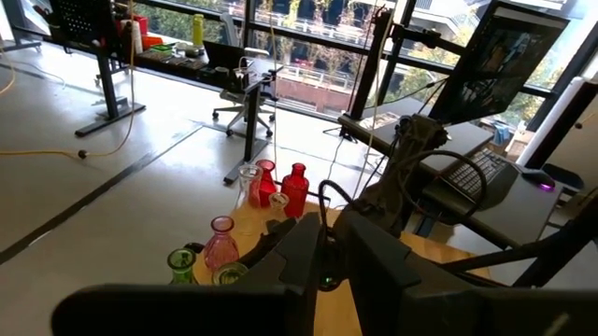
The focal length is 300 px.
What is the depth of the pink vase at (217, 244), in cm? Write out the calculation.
True size ~ 5.3 cm
Edge pixels: (205, 246), (236, 241)
Apparent size = sqrt((236 - 205)**2 + (246 - 241)**2) = 31 px
Depth = focal length * true size / apparent size = 300 * 5.3 / 31 = 51.3 cm
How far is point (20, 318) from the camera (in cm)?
129.7
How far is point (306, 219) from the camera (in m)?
0.095
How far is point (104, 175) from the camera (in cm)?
216.2
